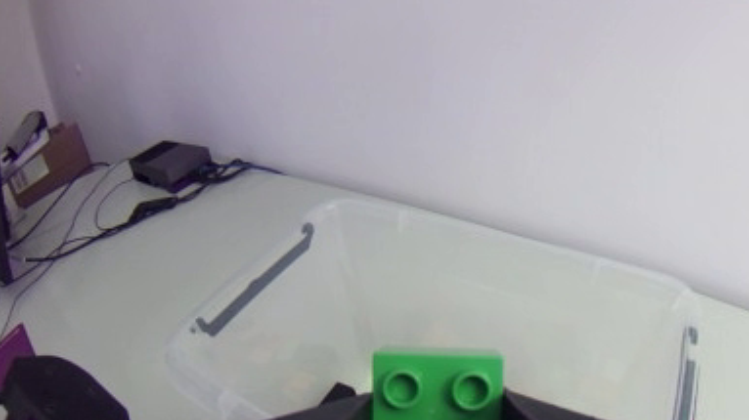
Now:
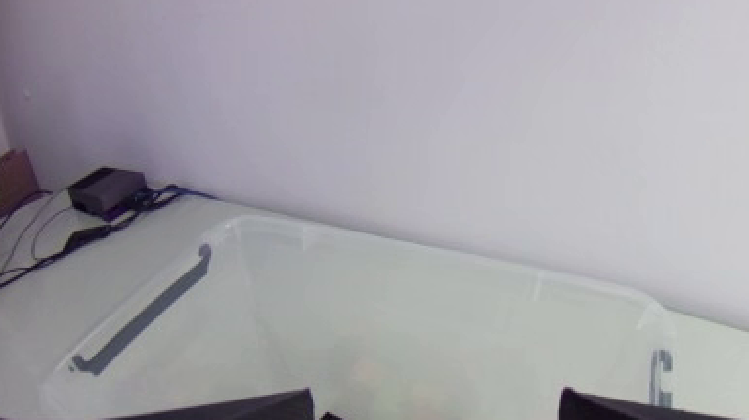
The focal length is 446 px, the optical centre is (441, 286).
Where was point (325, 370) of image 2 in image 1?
[402, 333]
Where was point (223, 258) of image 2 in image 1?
[324, 236]
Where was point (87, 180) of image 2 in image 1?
[148, 153]
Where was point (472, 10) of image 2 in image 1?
[535, 16]
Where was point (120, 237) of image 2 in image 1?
[186, 209]
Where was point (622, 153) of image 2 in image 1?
[666, 153]
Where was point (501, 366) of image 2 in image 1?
[559, 335]
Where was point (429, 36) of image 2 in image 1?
[495, 37]
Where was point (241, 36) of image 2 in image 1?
[311, 24]
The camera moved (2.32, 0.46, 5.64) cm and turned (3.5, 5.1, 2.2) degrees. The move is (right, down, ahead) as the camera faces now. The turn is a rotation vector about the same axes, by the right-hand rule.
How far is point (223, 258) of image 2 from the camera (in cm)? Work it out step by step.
Match in image 1: (324, 236)
Lens distortion: too large to triangulate
Estimated depth ≈ 27.4 cm
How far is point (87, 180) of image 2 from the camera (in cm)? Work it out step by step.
Match in image 1: (148, 153)
Lens distortion: too large to triangulate
Estimated depth ≈ 75.7 cm
